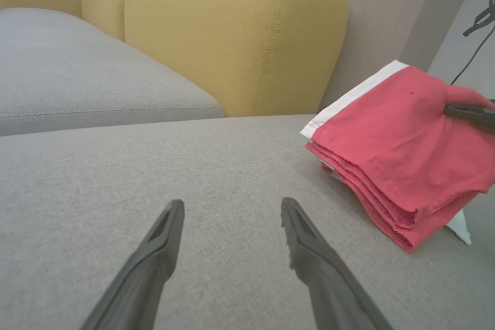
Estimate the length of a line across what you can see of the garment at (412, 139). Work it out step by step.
Physical span ≈ 15.8 cm
Edge pixels: (365, 81), (464, 205)
Span in the image = √((464 - 365)² + (205 - 81)²) = 159 px
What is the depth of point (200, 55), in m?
0.77
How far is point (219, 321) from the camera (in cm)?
13.9
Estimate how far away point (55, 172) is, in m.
0.22
